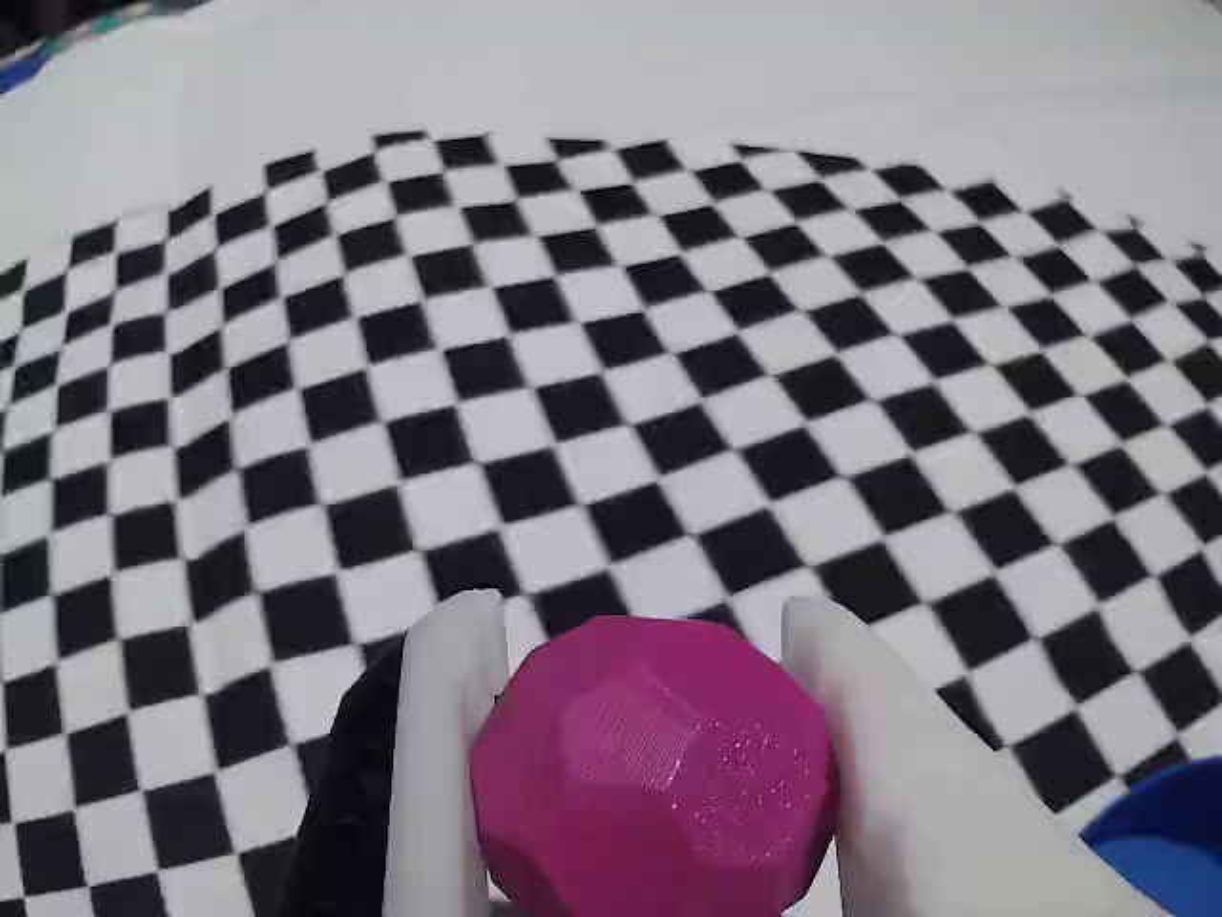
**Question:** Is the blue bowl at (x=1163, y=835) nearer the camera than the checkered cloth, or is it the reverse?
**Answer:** The blue bowl.

